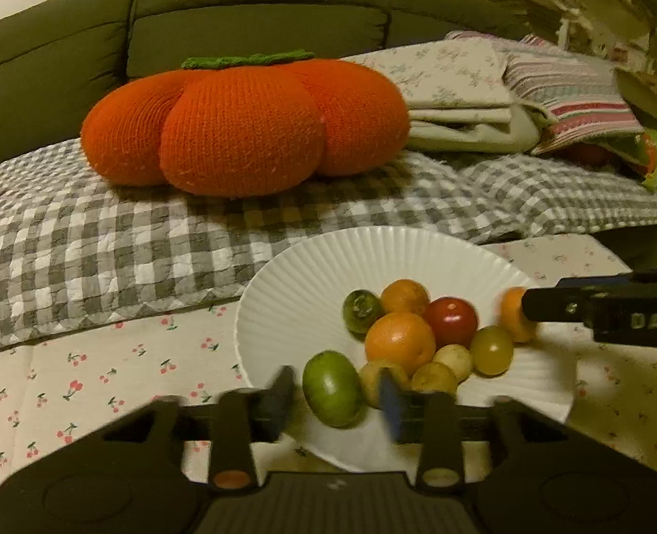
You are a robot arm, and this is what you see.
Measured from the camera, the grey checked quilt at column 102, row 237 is 0.244 m away.
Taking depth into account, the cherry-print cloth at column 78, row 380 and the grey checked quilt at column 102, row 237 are 0.114 m apart.
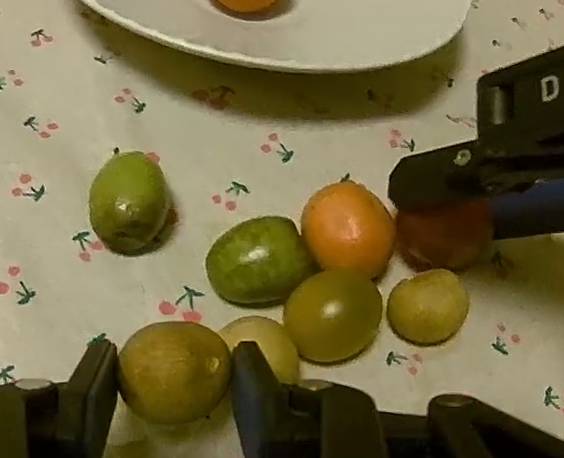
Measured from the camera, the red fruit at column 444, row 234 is 0.217 m away.
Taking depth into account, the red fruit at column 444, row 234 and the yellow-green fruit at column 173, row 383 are 0.115 m apart.
